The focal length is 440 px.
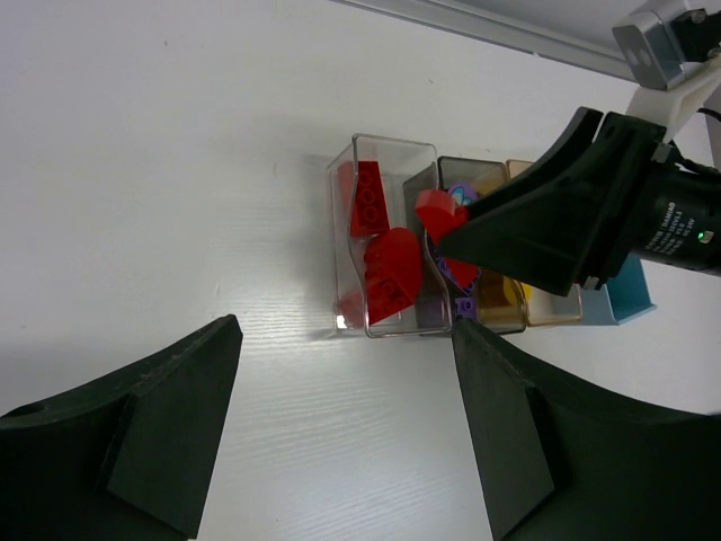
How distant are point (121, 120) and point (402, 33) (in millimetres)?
297

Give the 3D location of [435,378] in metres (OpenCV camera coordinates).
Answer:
(0.068, 0.104, 0.427)

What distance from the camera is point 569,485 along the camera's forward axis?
67mm

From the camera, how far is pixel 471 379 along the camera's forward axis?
0.410 ft

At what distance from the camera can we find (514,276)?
0.890 ft

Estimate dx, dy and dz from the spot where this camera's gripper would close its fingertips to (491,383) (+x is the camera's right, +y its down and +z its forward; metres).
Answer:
(0.037, 0.009, -0.043)

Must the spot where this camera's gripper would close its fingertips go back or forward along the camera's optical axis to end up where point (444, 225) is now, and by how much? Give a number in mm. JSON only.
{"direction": "forward", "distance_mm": 126}

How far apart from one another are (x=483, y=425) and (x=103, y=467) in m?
0.085

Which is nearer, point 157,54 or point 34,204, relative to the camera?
point 34,204

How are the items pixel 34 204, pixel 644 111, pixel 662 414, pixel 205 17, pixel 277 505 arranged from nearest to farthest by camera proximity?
pixel 662 414 → pixel 644 111 → pixel 34 204 → pixel 277 505 → pixel 205 17

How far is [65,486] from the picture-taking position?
0.064 metres

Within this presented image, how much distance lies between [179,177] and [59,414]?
0.306 metres

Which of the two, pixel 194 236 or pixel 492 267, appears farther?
pixel 194 236

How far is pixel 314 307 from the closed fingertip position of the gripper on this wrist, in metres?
0.235

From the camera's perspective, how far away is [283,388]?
35.8cm

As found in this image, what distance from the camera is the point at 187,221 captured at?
0.342 meters

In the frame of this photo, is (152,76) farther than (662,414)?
Yes

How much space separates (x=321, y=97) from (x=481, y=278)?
0.777 ft

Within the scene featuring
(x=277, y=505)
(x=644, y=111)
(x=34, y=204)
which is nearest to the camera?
(x=644, y=111)

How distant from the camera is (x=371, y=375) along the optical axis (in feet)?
1.298

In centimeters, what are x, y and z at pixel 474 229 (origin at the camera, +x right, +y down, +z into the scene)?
(6.7, -2.5, 26.8)

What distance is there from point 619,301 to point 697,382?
0.831 ft

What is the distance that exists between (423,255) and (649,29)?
0.737ft

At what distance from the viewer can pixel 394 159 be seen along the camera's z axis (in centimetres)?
41.0

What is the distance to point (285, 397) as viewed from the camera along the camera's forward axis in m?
0.358

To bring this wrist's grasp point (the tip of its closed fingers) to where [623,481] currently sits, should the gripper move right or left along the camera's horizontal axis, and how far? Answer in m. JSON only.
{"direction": "right", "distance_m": 0.040}

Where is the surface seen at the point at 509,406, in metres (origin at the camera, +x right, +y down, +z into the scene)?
(0.031, 0.029, 0.093)
